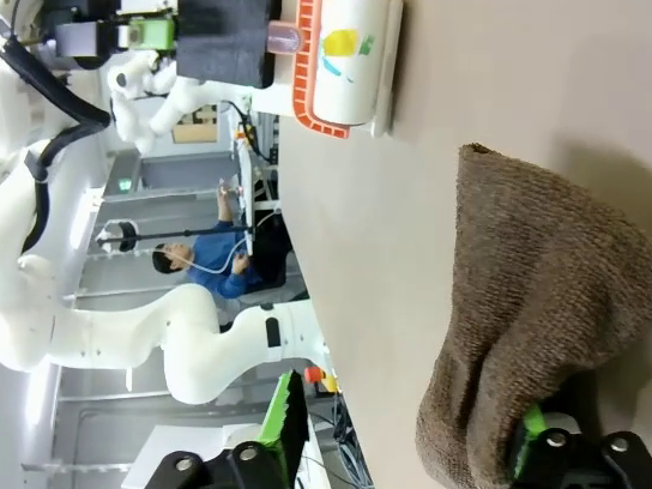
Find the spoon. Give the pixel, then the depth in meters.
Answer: no spoon in view
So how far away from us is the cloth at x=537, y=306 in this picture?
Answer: around 0.1 m
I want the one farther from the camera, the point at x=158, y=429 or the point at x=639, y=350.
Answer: the point at x=158, y=429
